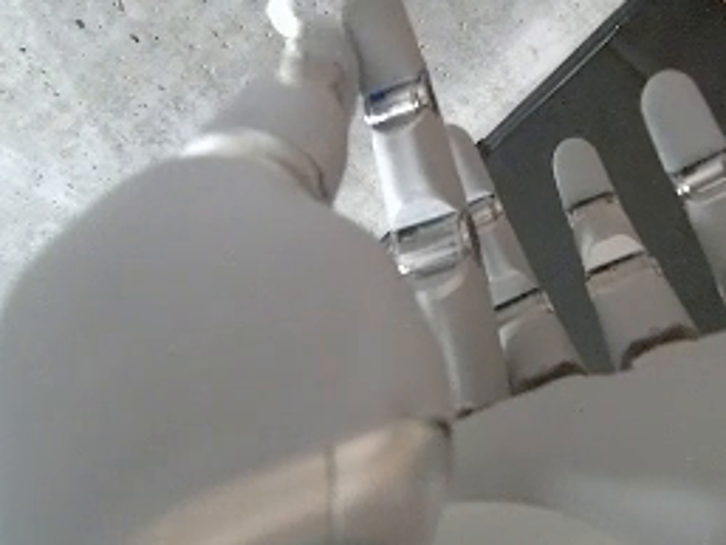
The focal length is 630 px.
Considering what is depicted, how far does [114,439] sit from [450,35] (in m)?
0.853

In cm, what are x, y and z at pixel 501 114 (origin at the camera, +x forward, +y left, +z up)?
(91.9, -21.4, 22.1)

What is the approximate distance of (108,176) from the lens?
2.978ft

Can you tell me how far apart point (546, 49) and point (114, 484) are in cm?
91.5

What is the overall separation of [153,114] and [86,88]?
78 mm

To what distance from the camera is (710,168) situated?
128 mm

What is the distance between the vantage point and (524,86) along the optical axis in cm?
89.6

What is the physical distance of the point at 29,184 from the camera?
902 mm

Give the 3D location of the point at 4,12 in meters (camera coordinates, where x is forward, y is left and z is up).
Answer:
(0.757, 0.386, 0.267)

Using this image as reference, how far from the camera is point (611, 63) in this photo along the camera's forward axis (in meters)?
0.745

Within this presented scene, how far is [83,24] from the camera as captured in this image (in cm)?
77.2

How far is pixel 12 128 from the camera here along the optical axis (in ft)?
2.776

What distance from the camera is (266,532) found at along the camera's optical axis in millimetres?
51

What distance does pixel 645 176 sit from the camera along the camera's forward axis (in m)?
0.631

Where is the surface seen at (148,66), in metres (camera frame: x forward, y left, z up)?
(0.814, 0.254, 0.235)

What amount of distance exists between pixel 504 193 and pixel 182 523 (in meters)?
0.774

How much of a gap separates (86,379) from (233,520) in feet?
0.050
